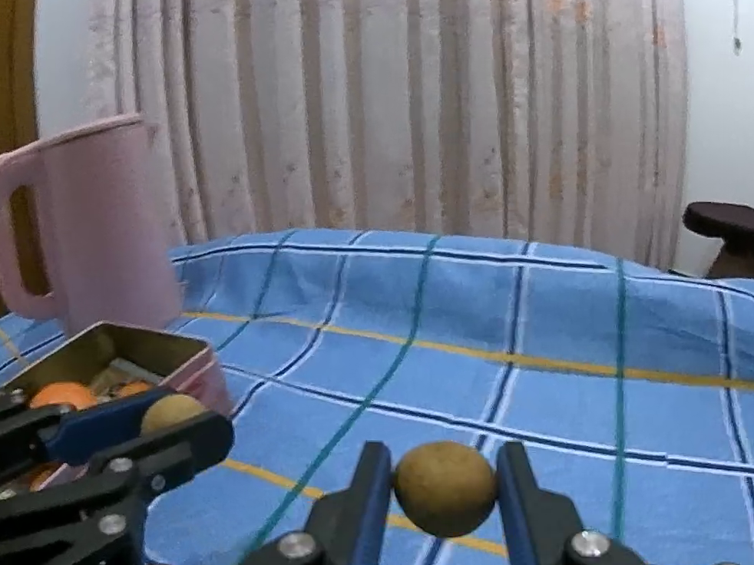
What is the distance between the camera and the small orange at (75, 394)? 18.5 cm
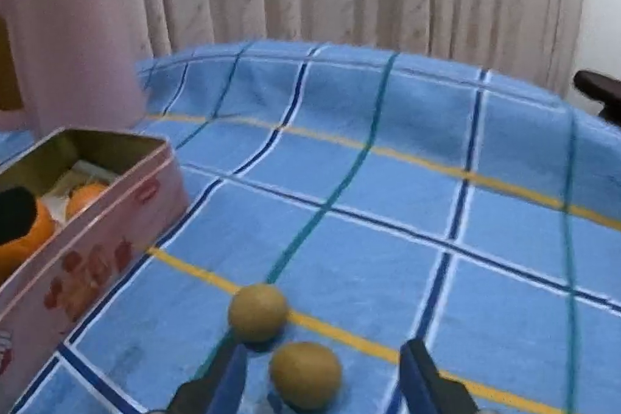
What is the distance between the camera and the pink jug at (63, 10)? 22.4 cm
